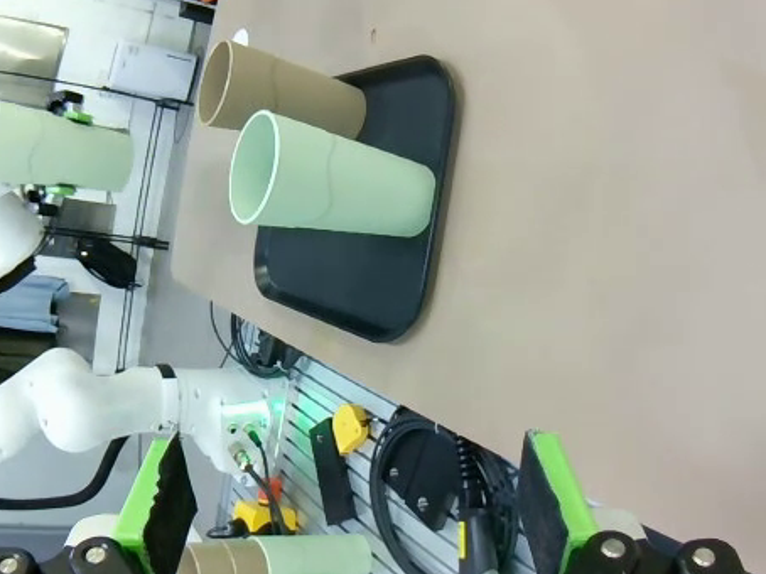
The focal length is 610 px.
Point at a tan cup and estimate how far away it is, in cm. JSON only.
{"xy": [247, 80], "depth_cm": 53.2}
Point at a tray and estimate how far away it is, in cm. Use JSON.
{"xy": [363, 282], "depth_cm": 59.3}
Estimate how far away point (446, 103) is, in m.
0.496
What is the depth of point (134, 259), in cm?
404.6
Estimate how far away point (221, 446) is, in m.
0.991
